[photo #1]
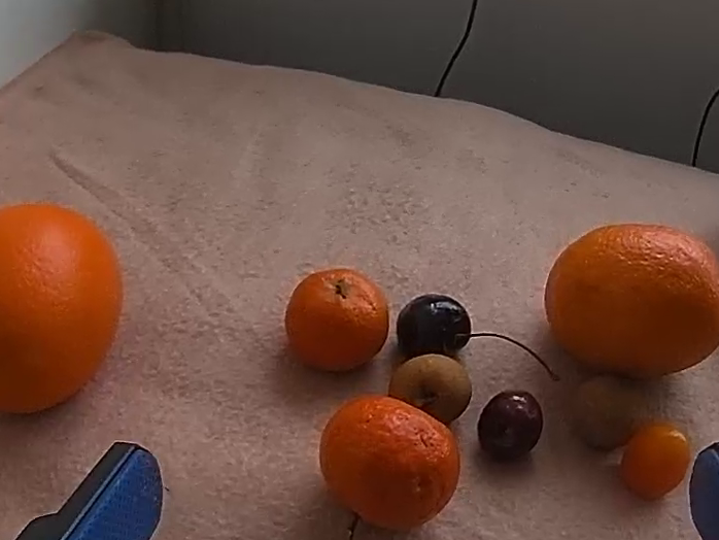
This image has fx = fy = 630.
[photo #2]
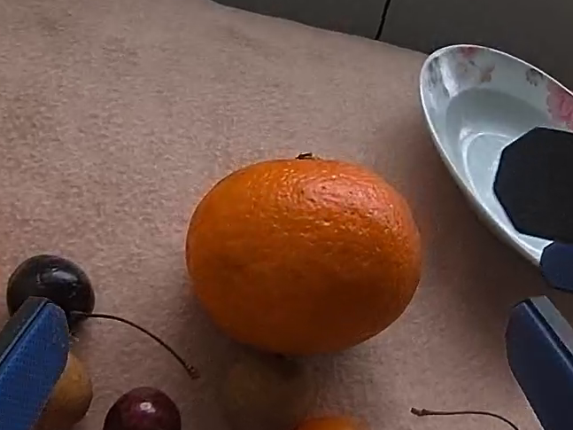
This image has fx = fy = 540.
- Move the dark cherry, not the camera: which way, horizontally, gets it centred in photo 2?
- Right
